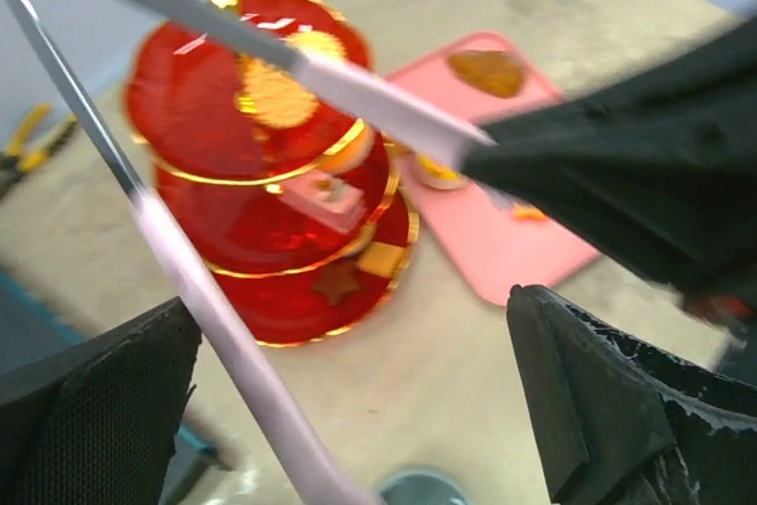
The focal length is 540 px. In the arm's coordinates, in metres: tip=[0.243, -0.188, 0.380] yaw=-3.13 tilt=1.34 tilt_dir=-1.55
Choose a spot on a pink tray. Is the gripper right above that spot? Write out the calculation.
Pink tray: at (508, 252)
Spot straight below the gripper: (396, 444)
Error right in the image: about 0.115 m
Error up in the image: about 0.178 m
Image right, in the arm's axes = (cos(yaw), sin(yaw)) = (cos(-3.13), sin(-3.13)) = (-1.000, -0.012)
Image up, in the arm's axes = (-sin(yaw), cos(yaw)) = (0.012, -1.000)
Move = error right * image right + error up * image up = 0.115 * (-1.000, -0.012) + 0.178 * (0.012, -1.000) = (-0.113, -0.179) m
New position = tip + move = (0.243, -0.188) + (-0.113, -0.179) = (0.130, -0.367) m
Distance to move = sqrt((-0.113)^2 + (-0.179)^2) = 0.212 m
Lined up (within 0.02 m)? 0.212 >= 0.02, so no
